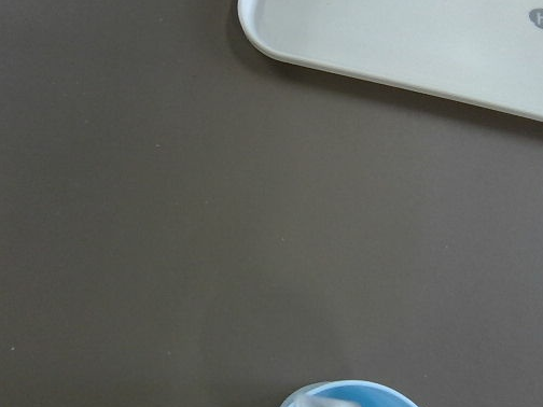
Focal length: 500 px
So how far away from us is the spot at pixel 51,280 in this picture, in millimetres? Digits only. 281
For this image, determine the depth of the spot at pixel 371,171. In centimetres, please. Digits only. 30.7
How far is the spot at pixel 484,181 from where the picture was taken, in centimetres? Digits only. 31.0
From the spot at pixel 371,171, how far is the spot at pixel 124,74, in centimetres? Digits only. 16.4
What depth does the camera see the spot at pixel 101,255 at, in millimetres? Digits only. 286
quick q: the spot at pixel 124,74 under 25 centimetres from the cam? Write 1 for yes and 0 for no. 0
